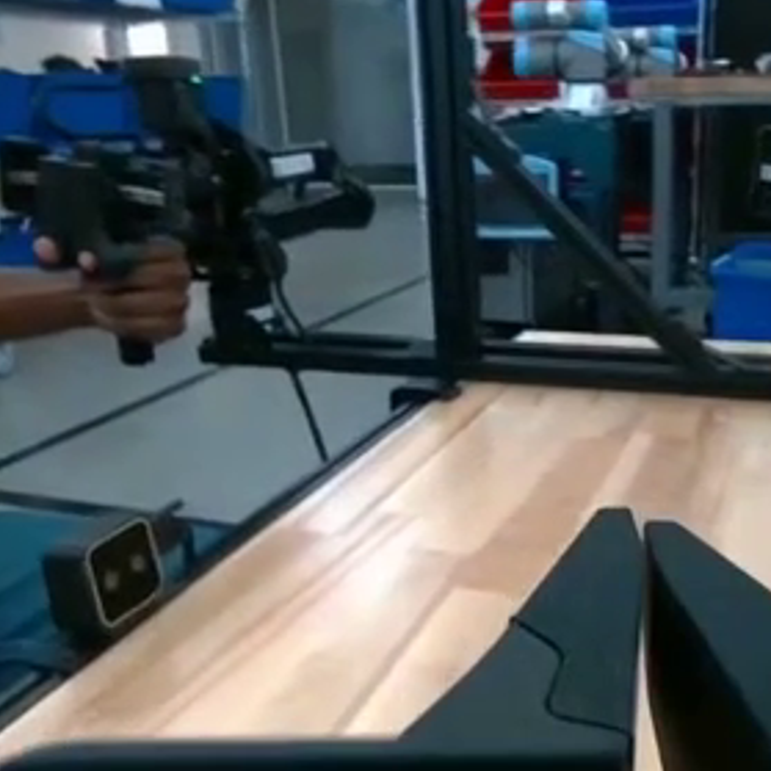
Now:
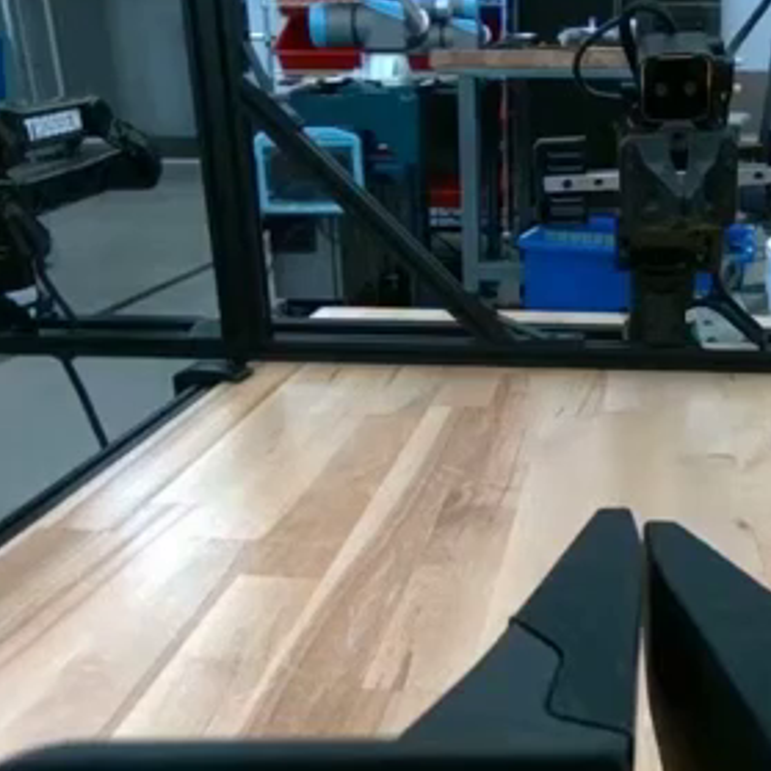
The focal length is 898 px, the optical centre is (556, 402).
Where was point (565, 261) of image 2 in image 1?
[759, 289]
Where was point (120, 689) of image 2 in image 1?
[351, 686]
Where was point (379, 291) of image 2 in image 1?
[568, 316]
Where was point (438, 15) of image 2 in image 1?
[636, 45]
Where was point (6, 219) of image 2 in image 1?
[256, 242]
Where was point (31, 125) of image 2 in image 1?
[276, 164]
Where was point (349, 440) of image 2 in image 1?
[555, 463]
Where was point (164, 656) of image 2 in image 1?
[390, 658]
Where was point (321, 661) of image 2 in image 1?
hidden
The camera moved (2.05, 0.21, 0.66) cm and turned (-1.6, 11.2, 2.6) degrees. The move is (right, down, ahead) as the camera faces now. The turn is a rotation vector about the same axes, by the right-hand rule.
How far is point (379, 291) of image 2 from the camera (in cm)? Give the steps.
Match in image 1: (568, 316)
Lens distortion: small
With the camera's turn undone = (568, 316) rotated by (1.6, -11.2, -2.6) degrees = (386, 292)
Parallax in x = 386 - 379 = 7 px, too small to triangulate
Depth by eye: about 283.8 cm
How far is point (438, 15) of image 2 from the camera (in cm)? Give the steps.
Match in image 1: (636, 45)
Lens distortion: small
With the camera's turn undone = (636, 45) rotated by (1.6, -11.2, -2.6) degrees = (443, 15)
Parallax in x = 443 - 438 = 5 px, too small to triangulate
Depth by eye: about 295.4 cm
